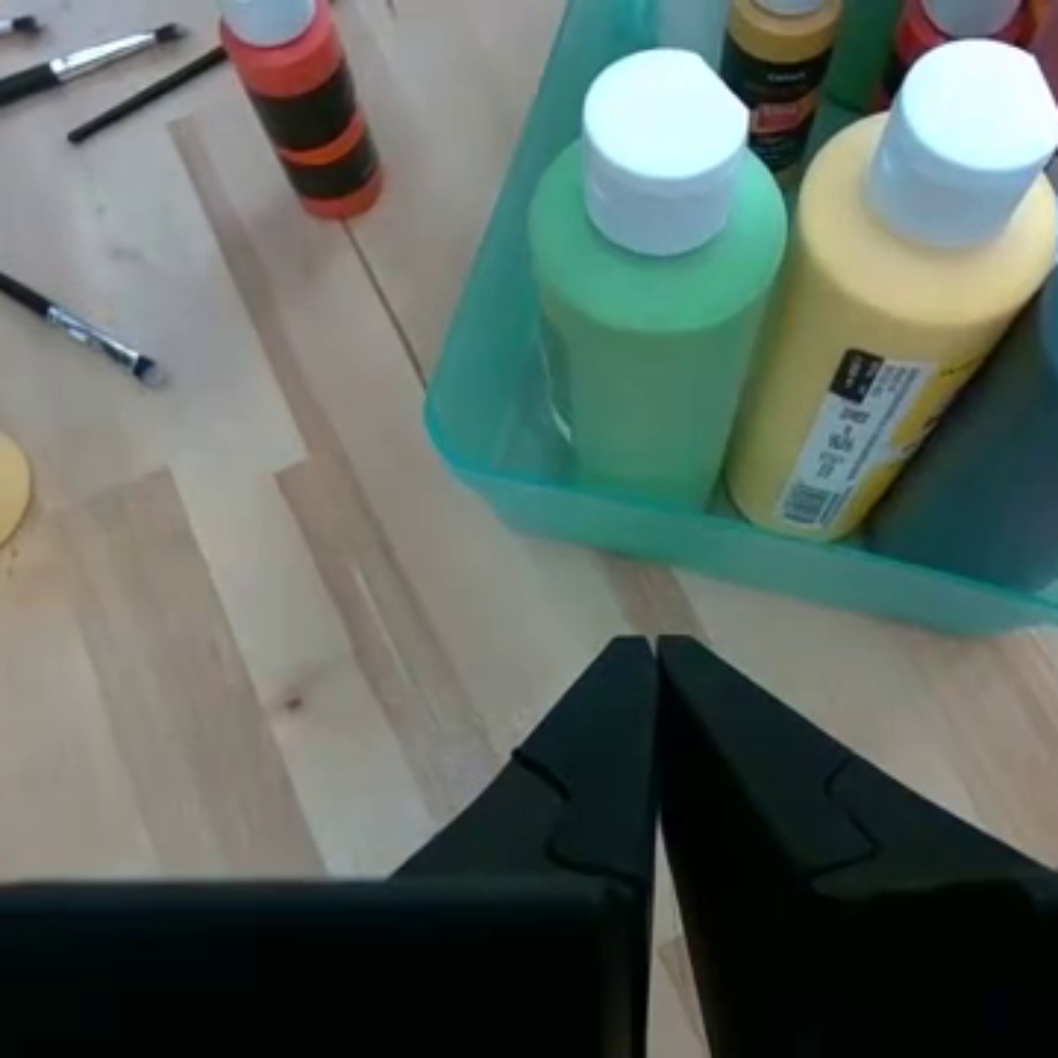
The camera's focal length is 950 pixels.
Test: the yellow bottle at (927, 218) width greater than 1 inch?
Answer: yep
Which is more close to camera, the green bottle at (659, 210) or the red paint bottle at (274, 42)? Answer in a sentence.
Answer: The green bottle at (659, 210) and the red paint bottle at (274, 42) differ in depth, and the closer of them is the green bottle.
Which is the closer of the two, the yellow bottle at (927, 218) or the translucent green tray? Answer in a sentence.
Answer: Of the two, the yellow bottle at (927, 218) and the translucent green tray, the one nearest the camera is the yellow bottle.
